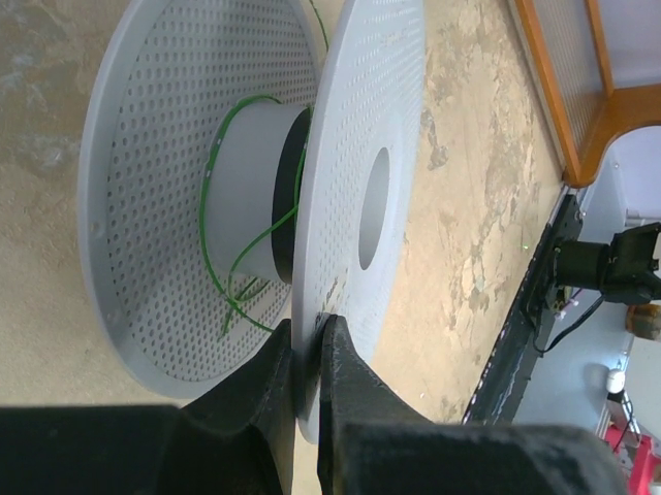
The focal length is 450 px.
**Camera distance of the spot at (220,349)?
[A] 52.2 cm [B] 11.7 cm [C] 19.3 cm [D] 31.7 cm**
C

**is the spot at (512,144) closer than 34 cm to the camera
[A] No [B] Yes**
A

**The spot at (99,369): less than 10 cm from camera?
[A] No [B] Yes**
A

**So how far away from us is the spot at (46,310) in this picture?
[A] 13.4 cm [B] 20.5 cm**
B

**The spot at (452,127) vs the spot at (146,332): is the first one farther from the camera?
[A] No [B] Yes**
B

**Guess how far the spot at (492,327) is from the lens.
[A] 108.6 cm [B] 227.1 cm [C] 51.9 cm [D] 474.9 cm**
C

